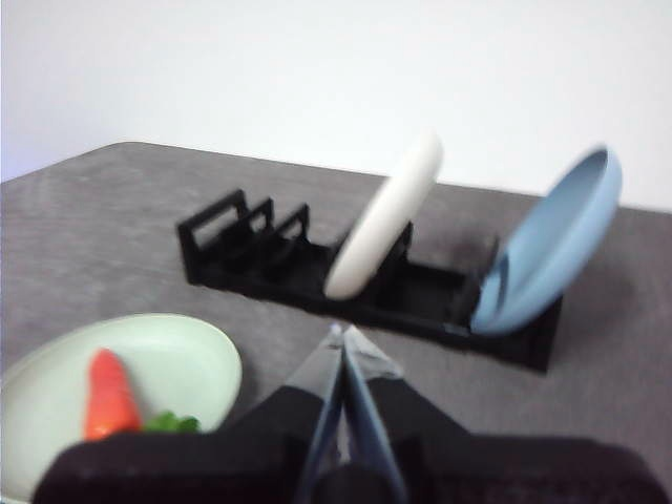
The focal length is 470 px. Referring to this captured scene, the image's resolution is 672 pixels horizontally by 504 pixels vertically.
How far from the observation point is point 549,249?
44.4cm

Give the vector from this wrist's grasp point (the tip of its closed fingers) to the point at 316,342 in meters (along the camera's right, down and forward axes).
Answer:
(-0.027, 0.065, 0.331)

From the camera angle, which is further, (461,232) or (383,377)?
(461,232)

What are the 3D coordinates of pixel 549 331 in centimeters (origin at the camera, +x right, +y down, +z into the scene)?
(17.4, 6.8, 40.2)

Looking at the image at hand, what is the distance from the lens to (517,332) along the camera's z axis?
16.74 inches

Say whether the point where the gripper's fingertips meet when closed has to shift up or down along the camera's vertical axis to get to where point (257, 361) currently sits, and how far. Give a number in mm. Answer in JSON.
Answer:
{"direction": "down", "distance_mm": 79}

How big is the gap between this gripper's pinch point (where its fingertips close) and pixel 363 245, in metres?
0.276

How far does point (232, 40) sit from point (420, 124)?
1.175ft

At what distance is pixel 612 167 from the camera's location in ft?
1.067

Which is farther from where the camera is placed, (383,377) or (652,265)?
(652,265)

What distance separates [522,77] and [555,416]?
0.495 metres

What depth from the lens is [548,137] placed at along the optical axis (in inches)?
27.92

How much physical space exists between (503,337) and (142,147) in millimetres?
863

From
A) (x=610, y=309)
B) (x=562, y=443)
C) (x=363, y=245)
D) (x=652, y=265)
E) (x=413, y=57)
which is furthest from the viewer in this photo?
(x=413, y=57)

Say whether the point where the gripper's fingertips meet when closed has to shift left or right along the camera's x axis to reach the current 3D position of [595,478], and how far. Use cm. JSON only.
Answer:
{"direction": "right", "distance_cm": 2.8}

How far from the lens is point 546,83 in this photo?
675 millimetres

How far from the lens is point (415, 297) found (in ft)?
1.697

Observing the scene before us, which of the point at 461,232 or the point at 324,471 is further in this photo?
the point at 461,232

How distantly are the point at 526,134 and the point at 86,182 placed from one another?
742 millimetres

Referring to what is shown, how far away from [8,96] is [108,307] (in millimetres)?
850

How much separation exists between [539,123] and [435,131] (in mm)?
155

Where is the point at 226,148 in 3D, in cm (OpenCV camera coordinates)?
(-23.6, -20.4, 94.6)

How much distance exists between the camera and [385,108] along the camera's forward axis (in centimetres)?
78.2

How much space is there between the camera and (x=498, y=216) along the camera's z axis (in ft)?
2.241

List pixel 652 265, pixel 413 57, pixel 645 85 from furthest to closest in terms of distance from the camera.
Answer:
pixel 413 57 → pixel 645 85 → pixel 652 265

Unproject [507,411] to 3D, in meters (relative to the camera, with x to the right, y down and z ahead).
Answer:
(0.132, 0.130, 0.385)

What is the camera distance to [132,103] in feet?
3.192
